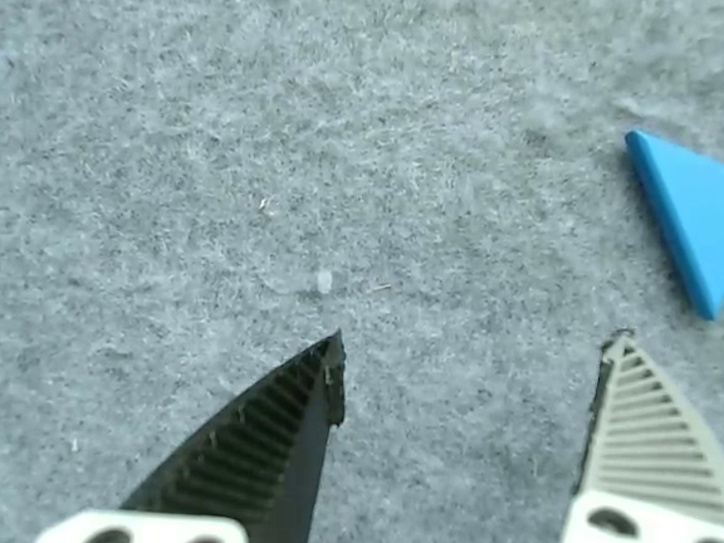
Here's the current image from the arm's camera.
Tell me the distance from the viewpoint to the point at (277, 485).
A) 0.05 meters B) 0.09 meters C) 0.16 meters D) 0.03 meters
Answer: B) 0.09 meters
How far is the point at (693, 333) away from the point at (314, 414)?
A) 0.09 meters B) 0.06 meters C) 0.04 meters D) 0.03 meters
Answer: A) 0.09 meters
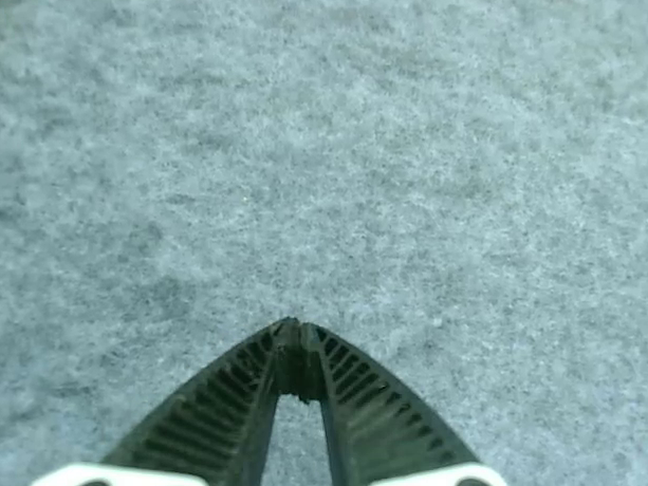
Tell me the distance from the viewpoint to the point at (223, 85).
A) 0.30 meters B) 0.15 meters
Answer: B) 0.15 meters
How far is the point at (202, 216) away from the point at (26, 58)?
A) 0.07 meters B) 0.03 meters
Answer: A) 0.07 meters
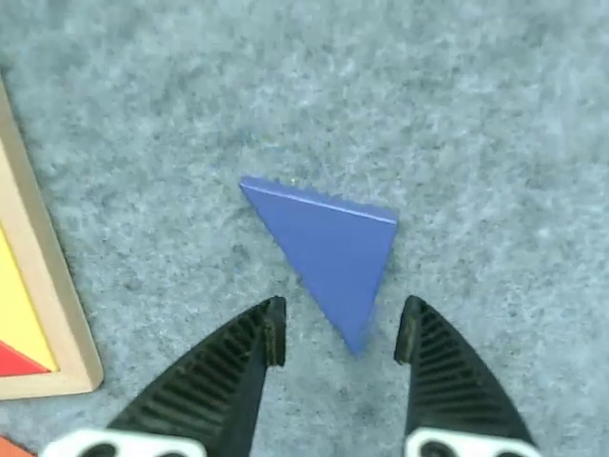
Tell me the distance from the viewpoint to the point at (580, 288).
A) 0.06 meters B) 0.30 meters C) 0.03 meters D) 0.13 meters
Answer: D) 0.13 meters
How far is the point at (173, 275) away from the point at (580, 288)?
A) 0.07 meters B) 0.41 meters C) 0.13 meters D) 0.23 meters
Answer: C) 0.13 meters
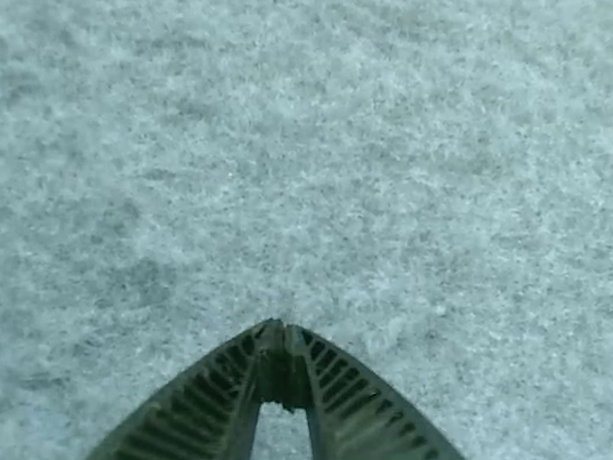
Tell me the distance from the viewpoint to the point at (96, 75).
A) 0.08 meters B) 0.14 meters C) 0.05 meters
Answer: B) 0.14 meters
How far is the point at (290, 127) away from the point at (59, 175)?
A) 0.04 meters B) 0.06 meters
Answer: B) 0.06 meters
